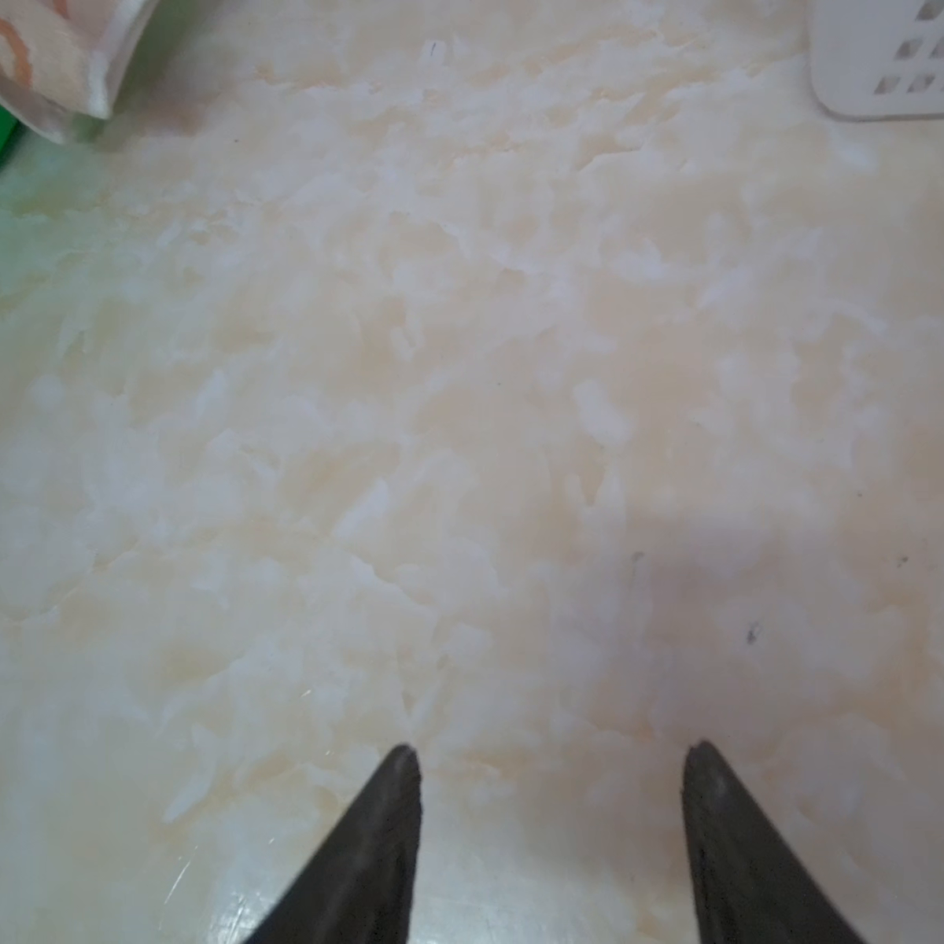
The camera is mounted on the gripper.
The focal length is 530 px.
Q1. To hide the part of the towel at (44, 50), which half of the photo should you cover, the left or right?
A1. Left

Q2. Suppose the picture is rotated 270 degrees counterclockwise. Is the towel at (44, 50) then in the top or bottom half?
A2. Top

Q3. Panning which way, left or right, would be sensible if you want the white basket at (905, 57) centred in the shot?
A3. Right

